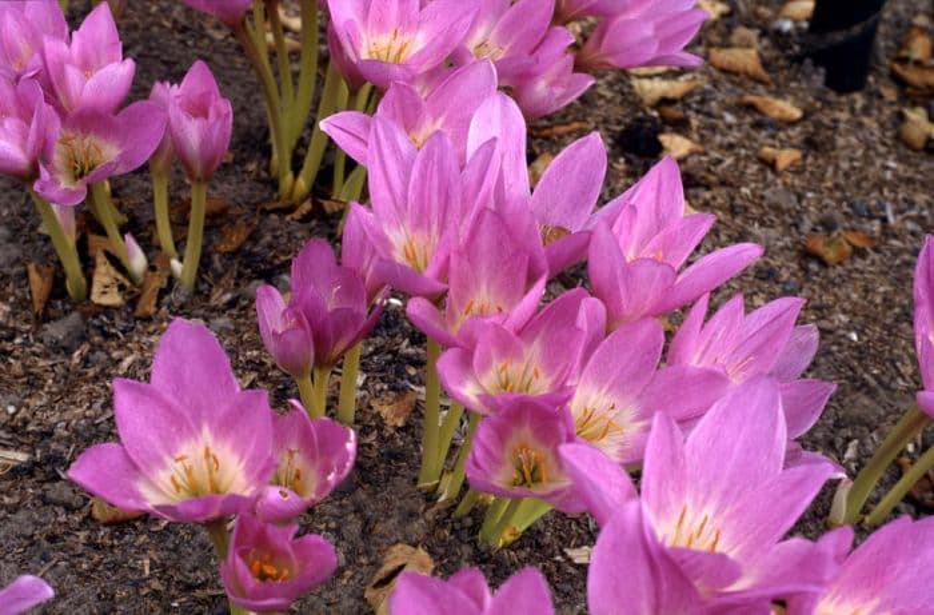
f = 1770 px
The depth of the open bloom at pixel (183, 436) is 72 cm.
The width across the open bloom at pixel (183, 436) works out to 7 cm.
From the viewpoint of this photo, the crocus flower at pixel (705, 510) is 69 cm away.
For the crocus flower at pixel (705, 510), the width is 10 cm.
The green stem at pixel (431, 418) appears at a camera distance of 84 cm.
